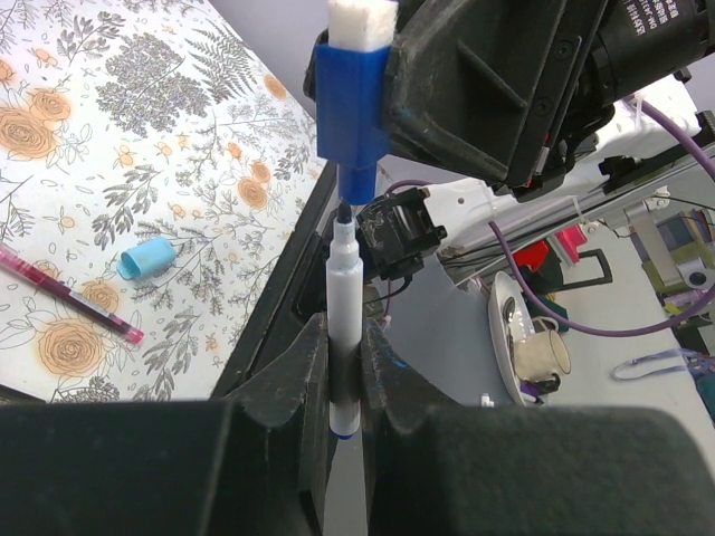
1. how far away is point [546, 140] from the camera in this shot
Somewhere near 15.0 centimeters.
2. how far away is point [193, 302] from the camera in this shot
Somewhere near 38.4 centimeters.
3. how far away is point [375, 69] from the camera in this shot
Somewhere near 8.1 centimeters.
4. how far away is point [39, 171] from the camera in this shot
Somewhere near 32.8 centimeters.
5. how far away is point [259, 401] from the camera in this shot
Somewhere near 7.6 centimeters.
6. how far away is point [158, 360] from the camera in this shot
Somewhere near 33.9 centimeters.
